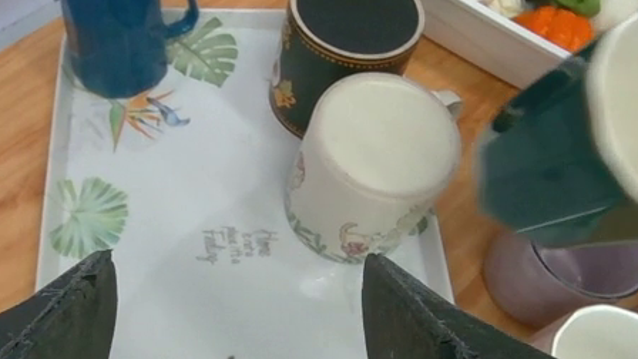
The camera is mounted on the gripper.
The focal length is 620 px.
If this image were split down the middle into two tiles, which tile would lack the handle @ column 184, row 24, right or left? right
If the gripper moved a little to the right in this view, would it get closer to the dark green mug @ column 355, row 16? yes
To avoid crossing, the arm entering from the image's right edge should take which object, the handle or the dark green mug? the dark green mug
